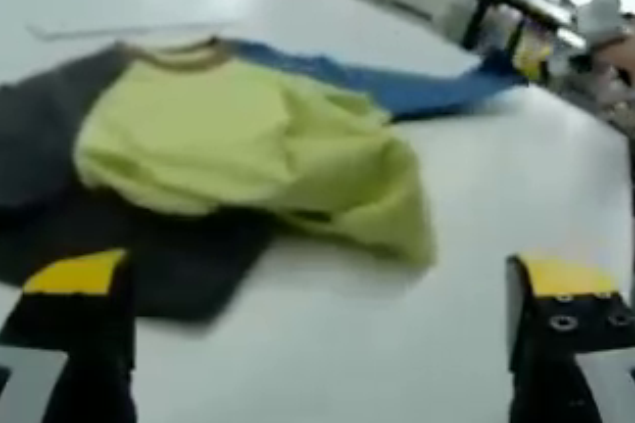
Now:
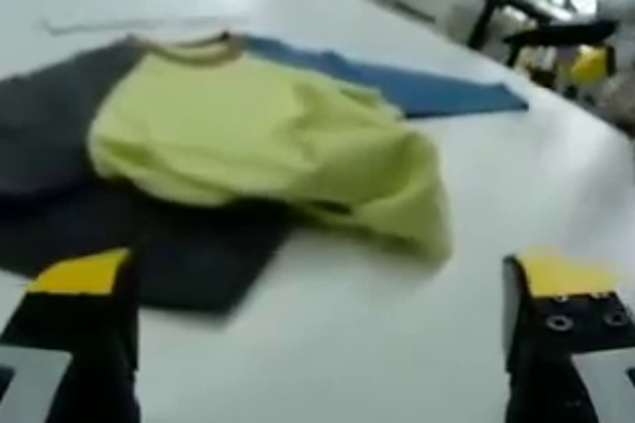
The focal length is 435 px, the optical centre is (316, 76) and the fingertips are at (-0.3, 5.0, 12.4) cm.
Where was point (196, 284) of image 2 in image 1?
[182, 293]
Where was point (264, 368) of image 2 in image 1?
[249, 376]
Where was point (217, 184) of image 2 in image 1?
[201, 194]
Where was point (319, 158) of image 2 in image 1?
[302, 166]
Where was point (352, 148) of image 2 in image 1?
[334, 155]
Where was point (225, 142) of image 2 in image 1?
[210, 150]
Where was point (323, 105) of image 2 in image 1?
[307, 112]
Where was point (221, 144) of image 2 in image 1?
[206, 152]
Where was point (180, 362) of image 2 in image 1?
[171, 368]
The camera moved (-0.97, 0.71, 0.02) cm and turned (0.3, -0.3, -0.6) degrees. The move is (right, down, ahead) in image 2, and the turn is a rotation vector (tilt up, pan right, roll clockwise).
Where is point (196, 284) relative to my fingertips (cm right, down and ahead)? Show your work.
Match in image 1: (182, 293)
Lens distortion: too large to triangulate
Depth by eye ≈ 19.1 cm
Right of the camera ≈ -5.9 cm
Down from the camera ≈ 10.2 cm
From the fingertips = (right, down, depth) - fingertips = (-5.9, 10.2, 19.1) - (-0.3, 5.0, 12.4) = (-5.6, 5.2, 6.7) cm
Between the fingers? no
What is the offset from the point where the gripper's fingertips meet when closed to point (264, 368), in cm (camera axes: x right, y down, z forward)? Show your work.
Match in image 1: (249, 376)
Lens distortion: too large to triangulate
Depth by eye ≈ 16.2 cm
Right of the camera ≈ -2.3 cm
Down from the camera ≈ 13.1 cm
From the fingertips = (right, down, depth) - fingertips = (-2.3, 13.1, 16.2) - (-0.3, 5.0, 12.4) = (-2.0, 8.1, 3.8) cm
Between the fingers? no
